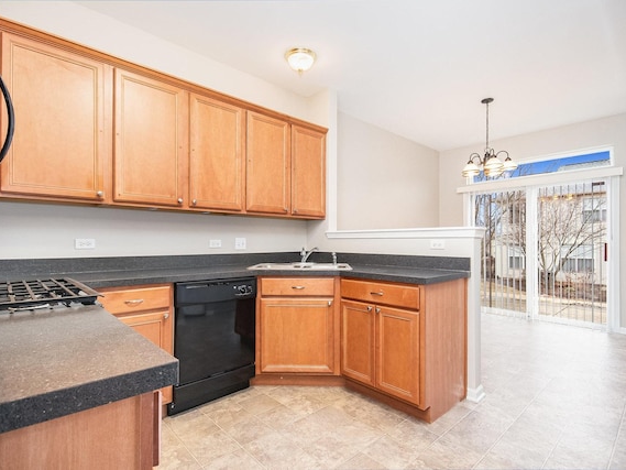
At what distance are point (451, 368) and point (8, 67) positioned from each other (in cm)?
327

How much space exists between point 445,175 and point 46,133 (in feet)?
18.7

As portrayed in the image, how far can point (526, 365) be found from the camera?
305 centimetres

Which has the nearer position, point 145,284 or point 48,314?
point 48,314

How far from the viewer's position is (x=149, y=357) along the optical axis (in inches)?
25.1

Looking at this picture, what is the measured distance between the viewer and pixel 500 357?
10.8 ft

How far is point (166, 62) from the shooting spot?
2.75 m

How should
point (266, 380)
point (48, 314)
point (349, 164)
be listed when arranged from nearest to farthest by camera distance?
point (48, 314), point (266, 380), point (349, 164)

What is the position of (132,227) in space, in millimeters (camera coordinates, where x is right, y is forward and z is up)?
(-1386, 2526, 60)

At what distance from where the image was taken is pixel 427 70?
10.7ft

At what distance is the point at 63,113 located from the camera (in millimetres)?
1993

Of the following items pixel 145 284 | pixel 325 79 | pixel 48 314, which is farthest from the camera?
pixel 325 79

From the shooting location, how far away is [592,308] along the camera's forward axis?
4477 mm

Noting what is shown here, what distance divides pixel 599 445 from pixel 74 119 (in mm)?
3621

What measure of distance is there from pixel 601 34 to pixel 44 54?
13.2 ft

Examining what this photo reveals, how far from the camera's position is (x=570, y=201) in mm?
4687

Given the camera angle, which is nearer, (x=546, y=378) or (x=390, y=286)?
(x=390, y=286)

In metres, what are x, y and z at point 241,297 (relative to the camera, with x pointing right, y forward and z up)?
(-0.53, 2.45, -0.47)

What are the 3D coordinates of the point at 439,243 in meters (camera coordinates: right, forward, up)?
(0.99, 2.59, -0.07)

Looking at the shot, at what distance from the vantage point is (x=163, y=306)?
208 centimetres

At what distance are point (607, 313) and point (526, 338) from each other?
135 centimetres

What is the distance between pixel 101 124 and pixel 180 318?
1357mm
